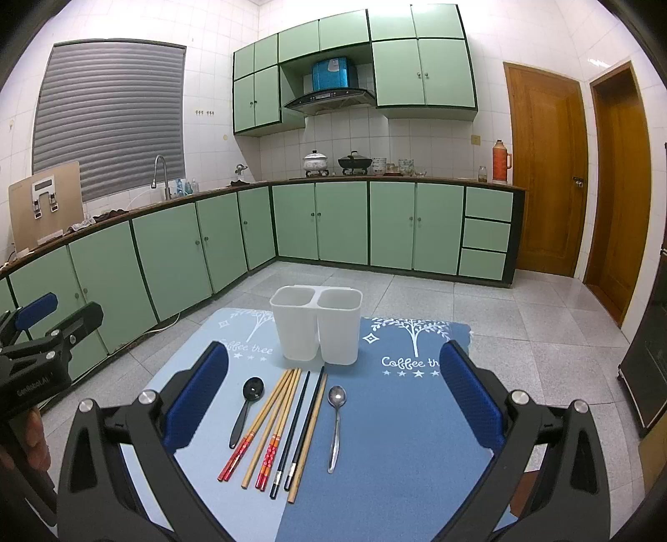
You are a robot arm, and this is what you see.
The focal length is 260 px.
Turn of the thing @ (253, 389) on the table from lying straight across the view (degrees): 81
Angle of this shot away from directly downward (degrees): 68
